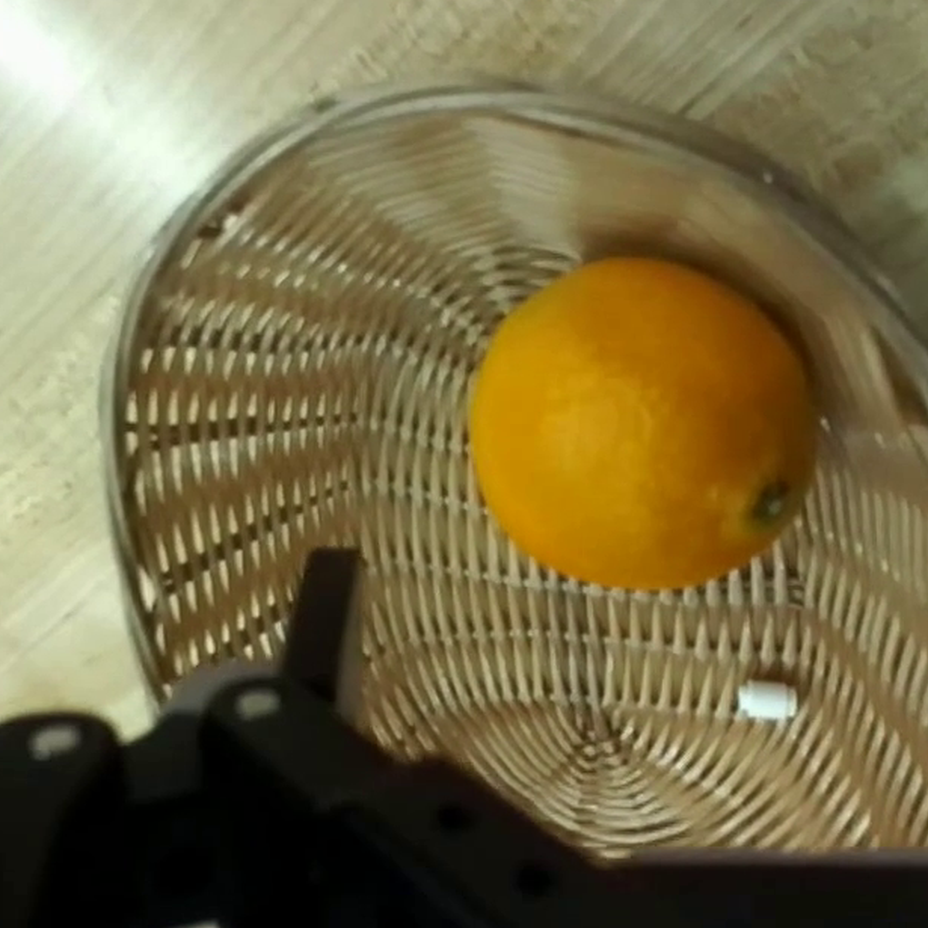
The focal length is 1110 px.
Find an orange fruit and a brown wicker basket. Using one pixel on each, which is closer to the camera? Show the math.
Orange fruit: at (643, 427), depth: about 17.3 cm
Brown wicker basket: at (138, 427), depth: about 20.6 cm
Depths: 17.3 < 20.6
Closer to the camera: orange fruit
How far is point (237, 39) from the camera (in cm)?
21.9
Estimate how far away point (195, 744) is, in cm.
11.1
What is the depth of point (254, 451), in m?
0.228
